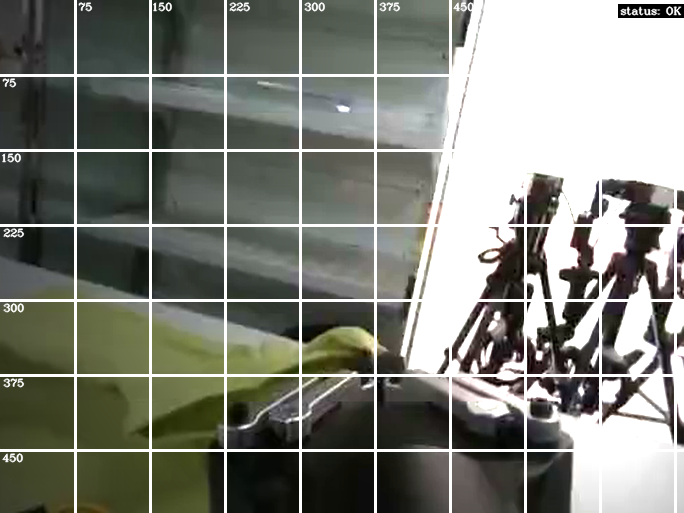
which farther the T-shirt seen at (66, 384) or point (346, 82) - point (346, 82)
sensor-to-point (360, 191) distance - 1.41 m
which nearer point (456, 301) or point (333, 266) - point (333, 266)
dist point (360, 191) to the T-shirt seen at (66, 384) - 1.09 m
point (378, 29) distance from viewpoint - 1.35 m
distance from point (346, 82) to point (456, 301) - 0.76 m
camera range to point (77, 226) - 1.26 m
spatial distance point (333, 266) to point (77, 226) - 0.70 m
